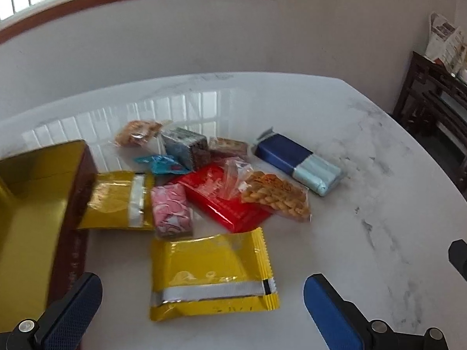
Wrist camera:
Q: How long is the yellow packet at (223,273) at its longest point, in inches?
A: approximately 3.7 inches
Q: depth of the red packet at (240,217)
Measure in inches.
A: approximately 8.7 inches
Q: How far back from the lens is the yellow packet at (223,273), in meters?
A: approximately 0.176 meters
